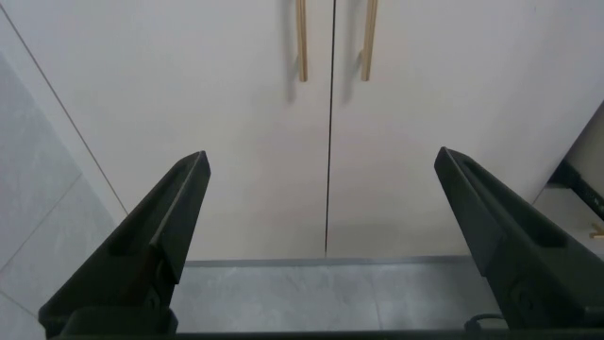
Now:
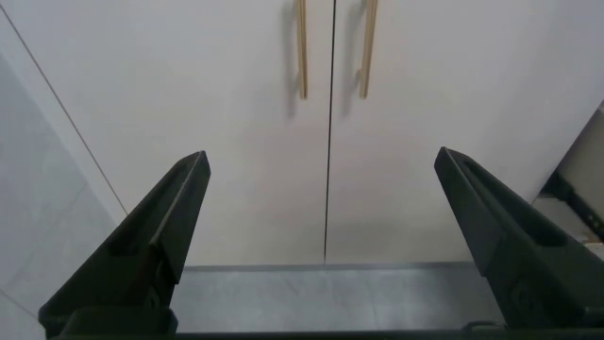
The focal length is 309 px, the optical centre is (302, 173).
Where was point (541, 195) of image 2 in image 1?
[548, 186]
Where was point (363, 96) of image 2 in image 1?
[365, 79]
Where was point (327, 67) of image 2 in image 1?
[328, 53]
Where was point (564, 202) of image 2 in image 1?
[572, 190]
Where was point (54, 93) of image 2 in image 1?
[46, 82]
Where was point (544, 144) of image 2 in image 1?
[550, 132]
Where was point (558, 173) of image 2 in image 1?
[565, 162]
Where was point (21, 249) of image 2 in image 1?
[12, 242]
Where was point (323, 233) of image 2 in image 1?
[324, 227]
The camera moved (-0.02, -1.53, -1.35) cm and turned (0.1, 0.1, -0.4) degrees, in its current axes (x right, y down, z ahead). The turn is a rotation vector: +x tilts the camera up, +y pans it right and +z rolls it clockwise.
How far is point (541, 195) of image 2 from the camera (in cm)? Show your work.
Same point in image 1: (548, 186)
Lens distortion: small
Corrected for the turn = (548, 186) rotated by (-0.1, -0.1, 0.4) degrees = (547, 188)
Disparity in y = 188 − 195 = -7 px, too small to triangulate
Depth by eye ≈ 65.3 cm
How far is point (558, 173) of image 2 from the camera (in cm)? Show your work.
Same point in image 1: (565, 162)
Lens distortion: small
Corrected for the turn = (565, 162) rotated by (-0.1, -0.1, 0.4) degrees = (564, 164)
Disparity in y = 164 − 173 = -9 px, too small to triangulate
Depth by eye ≈ 62.0 cm
